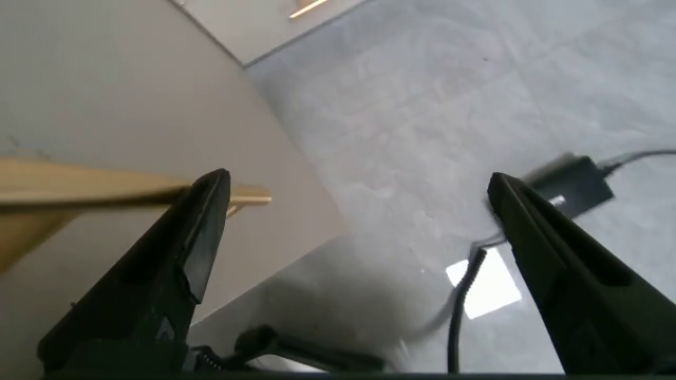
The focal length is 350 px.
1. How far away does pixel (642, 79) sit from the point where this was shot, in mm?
approximately 637 mm
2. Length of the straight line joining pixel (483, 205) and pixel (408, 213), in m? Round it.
approximately 0.15 m
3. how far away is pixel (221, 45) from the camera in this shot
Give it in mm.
approximately 582 mm
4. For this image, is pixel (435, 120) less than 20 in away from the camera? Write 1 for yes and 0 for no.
0
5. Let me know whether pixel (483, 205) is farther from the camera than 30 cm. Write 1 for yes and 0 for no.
1
